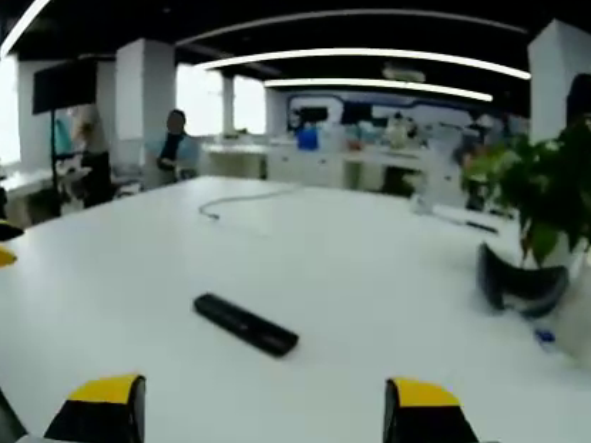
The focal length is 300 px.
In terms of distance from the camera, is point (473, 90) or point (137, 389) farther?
point (473, 90)

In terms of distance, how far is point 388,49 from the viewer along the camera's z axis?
3752 mm

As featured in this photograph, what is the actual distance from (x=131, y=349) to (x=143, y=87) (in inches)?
145.68

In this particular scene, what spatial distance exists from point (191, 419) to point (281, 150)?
9.240 ft

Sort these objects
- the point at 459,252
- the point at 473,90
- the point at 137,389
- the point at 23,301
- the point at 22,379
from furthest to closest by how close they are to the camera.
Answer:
the point at 473,90 > the point at 459,252 > the point at 23,301 > the point at 22,379 > the point at 137,389

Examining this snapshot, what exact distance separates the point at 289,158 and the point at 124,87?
2.400 m

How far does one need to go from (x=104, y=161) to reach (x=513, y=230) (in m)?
2.702

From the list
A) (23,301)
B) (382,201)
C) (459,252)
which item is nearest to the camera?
(23,301)

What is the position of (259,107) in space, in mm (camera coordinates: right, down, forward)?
(-623, -2123, 5307)

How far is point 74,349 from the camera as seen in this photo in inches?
10.16

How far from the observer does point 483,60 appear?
3.411 metres

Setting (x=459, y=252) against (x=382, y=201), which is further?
(x=382, y=201)

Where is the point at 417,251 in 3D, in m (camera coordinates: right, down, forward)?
(0.262, 0.061, 0.604)

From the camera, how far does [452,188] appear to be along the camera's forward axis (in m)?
2.322

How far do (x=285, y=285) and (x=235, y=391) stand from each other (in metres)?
0.218

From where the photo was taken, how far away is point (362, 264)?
1.769 feet

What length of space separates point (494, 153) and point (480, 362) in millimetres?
399

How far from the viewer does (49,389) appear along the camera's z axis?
0.191 m

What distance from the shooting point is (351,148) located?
11.534 ft

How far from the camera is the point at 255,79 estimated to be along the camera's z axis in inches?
204.29

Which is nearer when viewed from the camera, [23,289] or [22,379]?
[22,379]

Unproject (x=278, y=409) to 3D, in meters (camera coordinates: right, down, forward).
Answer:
(-0.011, 0.167, 0.232)

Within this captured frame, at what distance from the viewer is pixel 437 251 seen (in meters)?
0.611
